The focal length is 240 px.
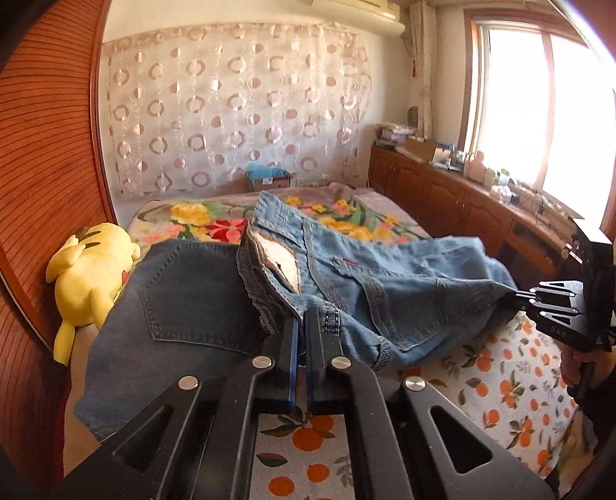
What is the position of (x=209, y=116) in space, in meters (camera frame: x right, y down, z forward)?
(-0.710, -1.081, 1.469)

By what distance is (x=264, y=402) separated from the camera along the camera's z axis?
0.198 ft

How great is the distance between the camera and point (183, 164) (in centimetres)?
160.8

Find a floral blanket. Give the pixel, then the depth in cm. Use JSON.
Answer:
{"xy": [200, 219], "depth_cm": 96.4}

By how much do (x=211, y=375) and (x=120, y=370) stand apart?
0.083m

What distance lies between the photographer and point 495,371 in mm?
209

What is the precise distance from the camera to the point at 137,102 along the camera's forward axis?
1.183 metres

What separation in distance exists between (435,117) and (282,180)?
149.4 cm

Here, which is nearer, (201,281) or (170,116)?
(201,281)

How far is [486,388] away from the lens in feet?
0.630

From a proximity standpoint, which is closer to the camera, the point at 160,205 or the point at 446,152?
the point at 160,205

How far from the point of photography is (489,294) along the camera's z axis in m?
0.198

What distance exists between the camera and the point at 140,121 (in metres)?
1.282

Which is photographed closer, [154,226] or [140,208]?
[154,226]

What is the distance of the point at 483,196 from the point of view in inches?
43.52

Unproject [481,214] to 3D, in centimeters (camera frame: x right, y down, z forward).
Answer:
(107.9, -28.1, 114.6)

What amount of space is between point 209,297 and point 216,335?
4.5 centimetres

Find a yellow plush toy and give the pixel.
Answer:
[89, 277]

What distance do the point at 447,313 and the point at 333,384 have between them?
0.184 m

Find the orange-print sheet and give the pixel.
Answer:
(501, 385)
